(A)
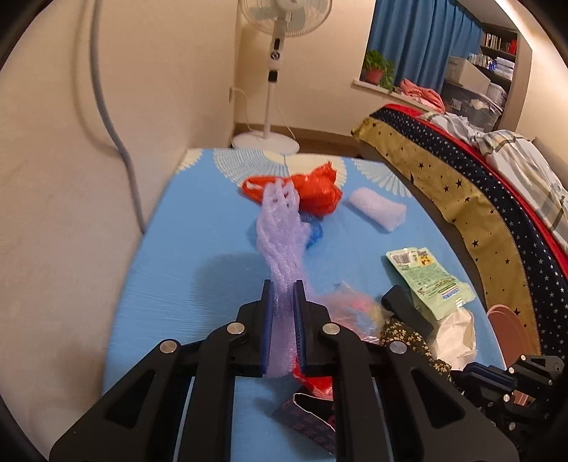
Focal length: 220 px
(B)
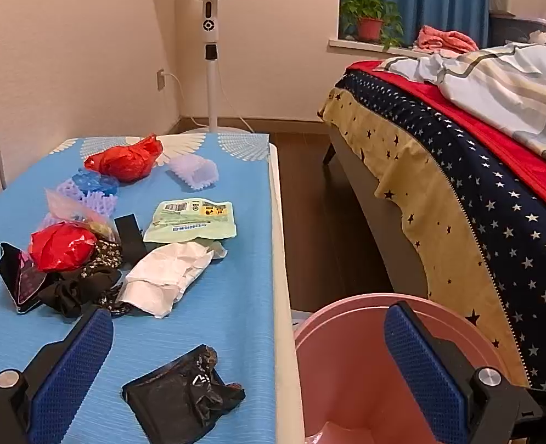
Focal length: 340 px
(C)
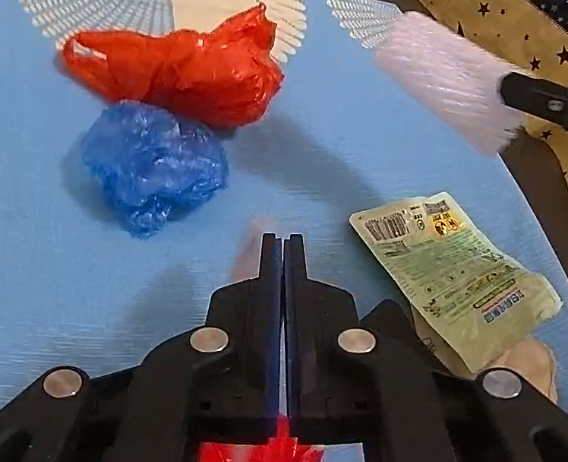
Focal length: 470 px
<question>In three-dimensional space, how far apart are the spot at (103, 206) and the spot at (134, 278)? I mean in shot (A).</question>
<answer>0.083 metres.</answer>
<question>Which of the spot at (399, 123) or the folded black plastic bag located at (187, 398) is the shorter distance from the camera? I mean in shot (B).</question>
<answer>The folded black plastic bag located at (187, 398).</answer>
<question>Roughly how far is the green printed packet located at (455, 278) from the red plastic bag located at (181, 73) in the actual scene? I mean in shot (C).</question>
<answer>0.195 metres.</answer>
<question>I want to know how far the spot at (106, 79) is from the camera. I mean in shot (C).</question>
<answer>0.269 metres.</answer>
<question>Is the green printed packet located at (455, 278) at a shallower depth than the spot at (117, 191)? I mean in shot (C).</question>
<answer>No.</answer>
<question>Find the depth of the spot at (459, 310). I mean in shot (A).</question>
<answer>0.189 metres.</answer>
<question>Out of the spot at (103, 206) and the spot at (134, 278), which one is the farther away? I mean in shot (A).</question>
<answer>The spot at (134, 278).</answer>
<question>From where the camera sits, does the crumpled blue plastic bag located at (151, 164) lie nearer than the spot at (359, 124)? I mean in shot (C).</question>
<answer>Yes.</answer>
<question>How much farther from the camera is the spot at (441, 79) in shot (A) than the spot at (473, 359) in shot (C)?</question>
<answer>1.233 metres.</answer>
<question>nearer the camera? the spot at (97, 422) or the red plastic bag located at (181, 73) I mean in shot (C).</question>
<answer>The spot at (97, 422).</answer>
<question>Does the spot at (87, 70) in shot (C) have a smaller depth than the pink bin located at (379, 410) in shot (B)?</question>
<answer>Yes.</answer>
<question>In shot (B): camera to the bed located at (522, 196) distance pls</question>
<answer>0.280 metres.</answer>
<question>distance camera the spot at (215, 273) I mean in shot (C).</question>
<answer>0.236 metres.</answer>
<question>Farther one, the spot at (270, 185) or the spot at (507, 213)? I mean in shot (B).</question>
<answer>The spot at (270, 185).</answer>
